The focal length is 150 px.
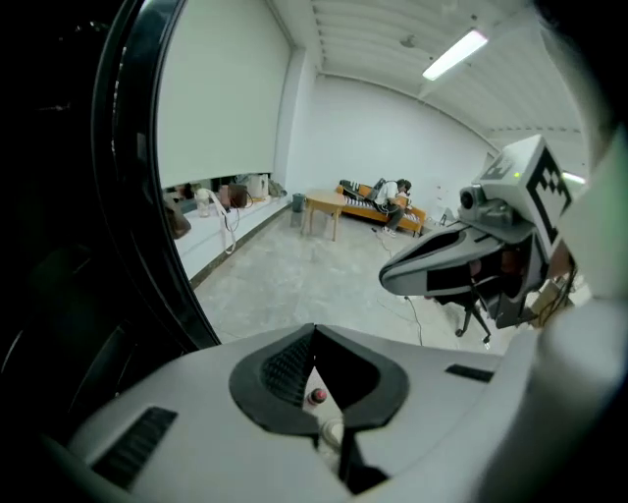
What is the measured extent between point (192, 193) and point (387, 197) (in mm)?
2653

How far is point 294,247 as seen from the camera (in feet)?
5.152

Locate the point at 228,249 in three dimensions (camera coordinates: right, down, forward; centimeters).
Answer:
(-72.1, -3.2, 116.6)

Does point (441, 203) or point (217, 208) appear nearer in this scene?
point (217, 208)

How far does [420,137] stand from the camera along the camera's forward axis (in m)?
2.159

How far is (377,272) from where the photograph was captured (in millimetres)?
1417

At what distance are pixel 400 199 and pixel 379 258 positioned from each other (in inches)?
68.14

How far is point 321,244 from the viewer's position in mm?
1718

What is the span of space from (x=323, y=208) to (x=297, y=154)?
4.462ft

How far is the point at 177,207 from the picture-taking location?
0.619 m

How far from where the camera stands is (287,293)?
1015 mm

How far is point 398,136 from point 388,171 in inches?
30.35

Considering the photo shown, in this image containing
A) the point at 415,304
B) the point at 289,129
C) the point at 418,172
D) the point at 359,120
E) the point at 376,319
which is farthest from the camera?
the point at 418,172

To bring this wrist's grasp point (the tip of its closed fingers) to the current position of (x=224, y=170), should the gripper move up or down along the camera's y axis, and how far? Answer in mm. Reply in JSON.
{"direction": "up", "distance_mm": 774}

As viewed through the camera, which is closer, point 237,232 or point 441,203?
point 237,232

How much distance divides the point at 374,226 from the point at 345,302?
6.992 ft

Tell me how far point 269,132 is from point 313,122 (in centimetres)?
130.6

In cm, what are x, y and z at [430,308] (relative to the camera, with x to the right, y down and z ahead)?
(103.7, 49.6, 105.9)

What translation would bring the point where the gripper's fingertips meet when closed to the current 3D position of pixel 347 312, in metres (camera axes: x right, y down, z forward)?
(0.231, 0.356, 0.842)

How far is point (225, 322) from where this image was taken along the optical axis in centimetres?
73.1

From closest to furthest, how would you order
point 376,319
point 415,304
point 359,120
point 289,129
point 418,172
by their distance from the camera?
point 376,319 → point 415,304 → point 289,129 → point 359,120 → point 418,172

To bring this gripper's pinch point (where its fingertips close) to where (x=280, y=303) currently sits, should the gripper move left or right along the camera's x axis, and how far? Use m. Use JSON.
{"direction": "left", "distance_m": 0.221}

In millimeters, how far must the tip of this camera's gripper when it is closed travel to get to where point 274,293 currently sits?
954

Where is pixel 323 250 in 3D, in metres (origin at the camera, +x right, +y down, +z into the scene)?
(0.117, -0.030, 1.618)

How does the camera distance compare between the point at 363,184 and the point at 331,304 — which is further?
the point at 363,184

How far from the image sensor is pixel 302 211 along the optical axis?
264.9cm

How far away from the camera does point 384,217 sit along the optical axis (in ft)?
8.100
